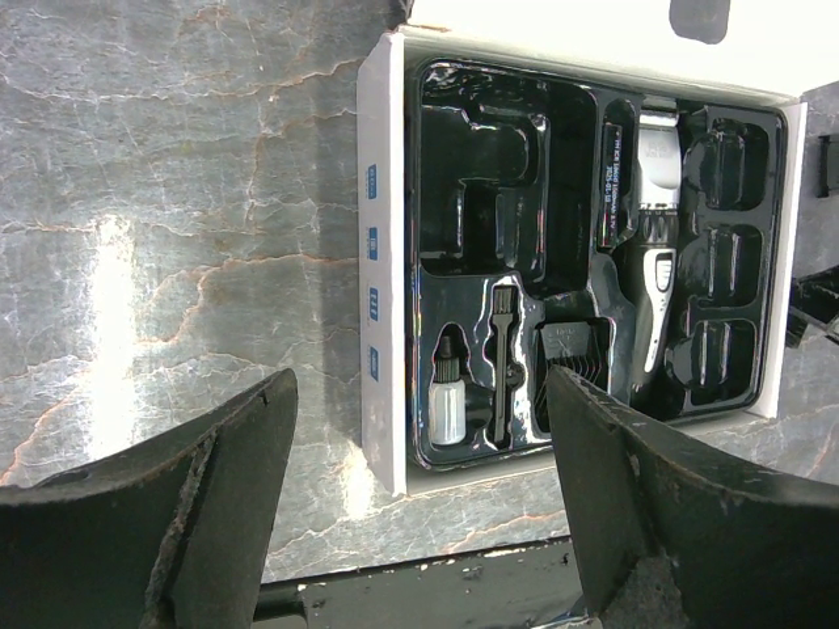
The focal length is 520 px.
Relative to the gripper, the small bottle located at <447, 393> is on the right.
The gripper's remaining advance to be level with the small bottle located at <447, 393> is 0.05 meters.
